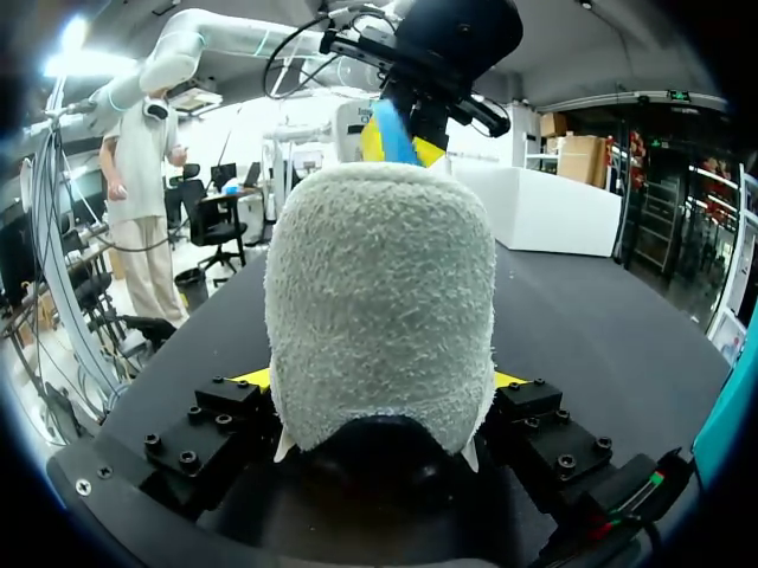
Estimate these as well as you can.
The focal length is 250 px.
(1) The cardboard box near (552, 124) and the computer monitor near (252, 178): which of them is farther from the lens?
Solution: The cardboard box
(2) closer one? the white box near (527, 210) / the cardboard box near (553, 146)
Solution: The white box
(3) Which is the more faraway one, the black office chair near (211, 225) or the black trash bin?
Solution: The black office chair
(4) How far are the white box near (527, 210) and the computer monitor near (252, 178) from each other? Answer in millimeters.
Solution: Approximately 2220 millimetres
